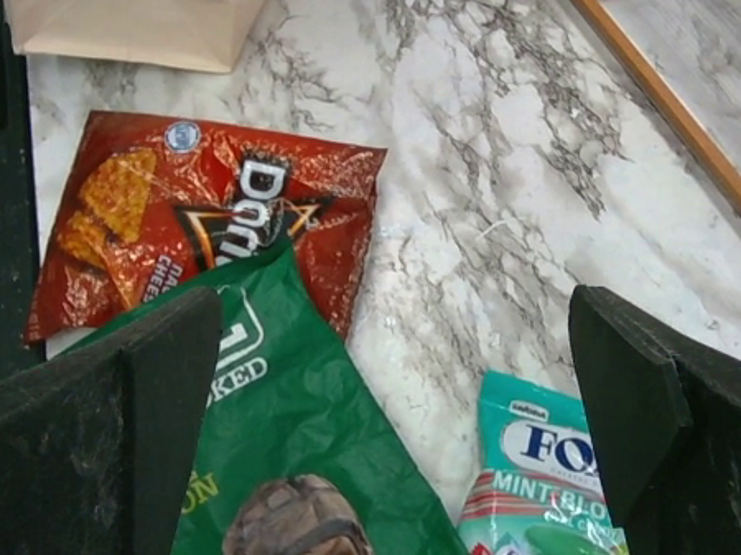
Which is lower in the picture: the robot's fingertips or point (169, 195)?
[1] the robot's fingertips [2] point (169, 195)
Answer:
1
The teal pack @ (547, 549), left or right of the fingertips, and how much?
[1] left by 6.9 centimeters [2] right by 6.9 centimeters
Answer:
2
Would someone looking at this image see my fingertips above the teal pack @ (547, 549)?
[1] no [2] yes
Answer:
2
